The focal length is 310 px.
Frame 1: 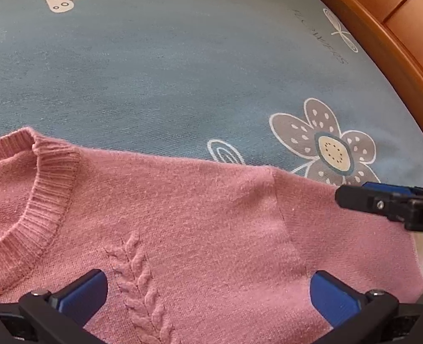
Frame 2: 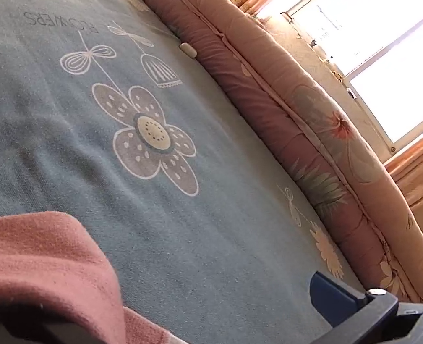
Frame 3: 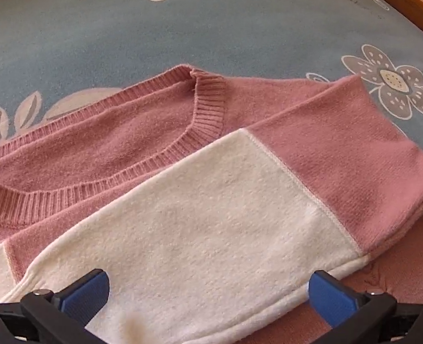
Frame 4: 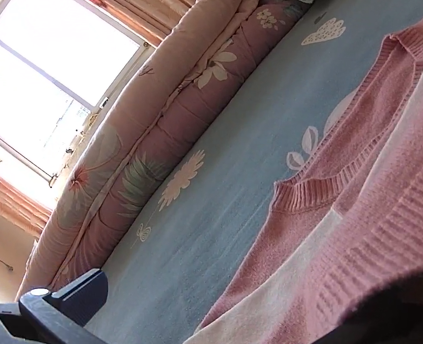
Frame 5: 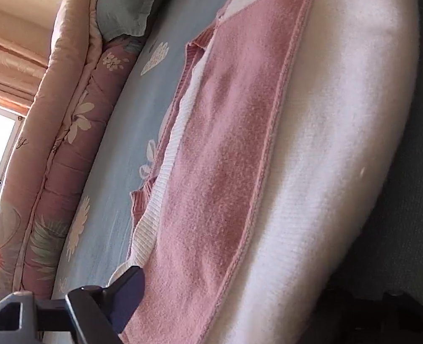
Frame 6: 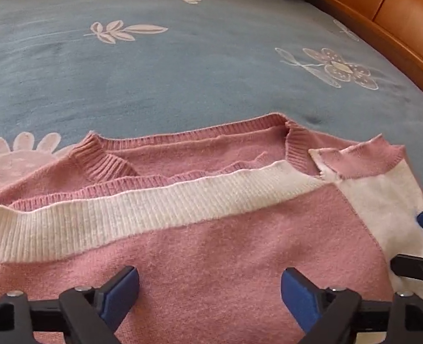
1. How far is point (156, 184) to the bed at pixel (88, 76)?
about 18.6 cm
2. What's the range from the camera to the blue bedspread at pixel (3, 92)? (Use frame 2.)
about 21.9 cm
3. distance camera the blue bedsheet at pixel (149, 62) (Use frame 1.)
about 27.0 cm
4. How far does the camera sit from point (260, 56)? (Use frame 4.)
about 72.1 cm
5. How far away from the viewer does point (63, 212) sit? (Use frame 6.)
about 17.9 cm
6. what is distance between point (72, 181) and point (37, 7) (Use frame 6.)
about 42.9 cm
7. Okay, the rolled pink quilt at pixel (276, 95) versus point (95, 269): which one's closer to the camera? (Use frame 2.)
point (95, 269)
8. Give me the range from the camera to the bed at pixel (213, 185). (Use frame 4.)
about 46.8 cm
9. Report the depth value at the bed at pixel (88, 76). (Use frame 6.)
about 32.3 cm
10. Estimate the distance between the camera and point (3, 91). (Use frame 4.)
about 216.7 cm
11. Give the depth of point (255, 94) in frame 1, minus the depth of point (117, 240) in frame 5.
-8.2 cm
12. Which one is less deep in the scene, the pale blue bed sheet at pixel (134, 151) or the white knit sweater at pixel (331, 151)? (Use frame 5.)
the white knit sweater
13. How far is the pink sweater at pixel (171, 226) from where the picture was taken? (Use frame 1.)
about 19.4 cm
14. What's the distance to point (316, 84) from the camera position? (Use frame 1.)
about 37.8 cm
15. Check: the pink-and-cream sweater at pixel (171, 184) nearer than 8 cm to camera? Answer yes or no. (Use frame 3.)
no
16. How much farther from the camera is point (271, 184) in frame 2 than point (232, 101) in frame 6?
27.1 cm
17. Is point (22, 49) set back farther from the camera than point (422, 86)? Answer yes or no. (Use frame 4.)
yes
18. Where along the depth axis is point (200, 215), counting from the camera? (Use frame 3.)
about 18.4 cm
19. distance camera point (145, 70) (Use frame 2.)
about 47.8 cm
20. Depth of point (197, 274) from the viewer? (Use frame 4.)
about 34.1 cm
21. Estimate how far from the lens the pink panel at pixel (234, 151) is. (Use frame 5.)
about 18.8 cm
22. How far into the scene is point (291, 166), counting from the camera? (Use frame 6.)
about 26.5 cm
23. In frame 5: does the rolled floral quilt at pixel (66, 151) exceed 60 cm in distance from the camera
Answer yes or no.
yes
